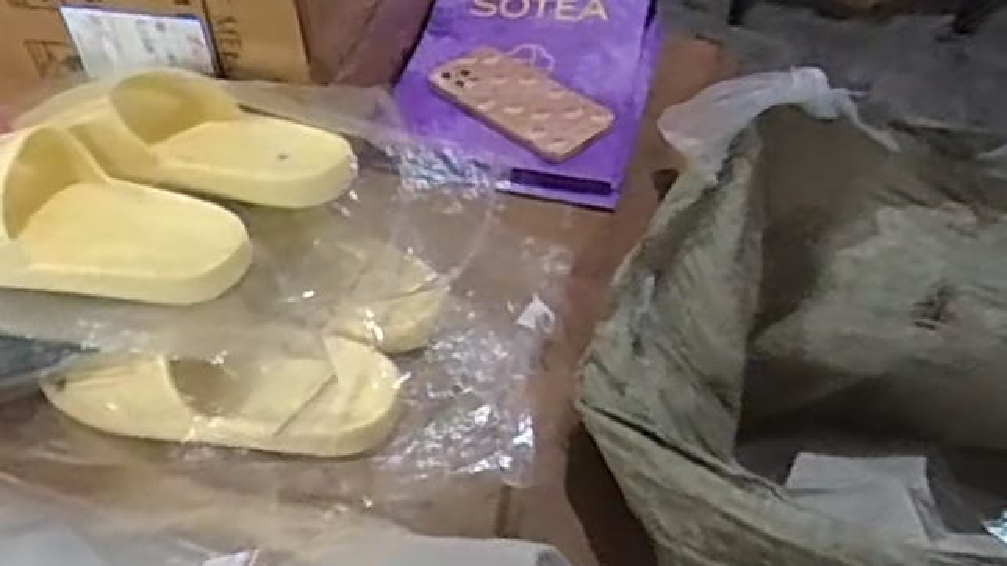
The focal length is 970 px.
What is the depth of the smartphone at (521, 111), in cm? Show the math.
Opposite edges: (449, 60), (588, 143)
Physical size across the line of sight ~ 13.9 cm
Apparent size = sqrt((588 - 449)**2 + (143 - 60)**2) = 162 px
Depth = focal length * physical size / apparent size = 970 * 13.9 / 162 = 83.2 cm
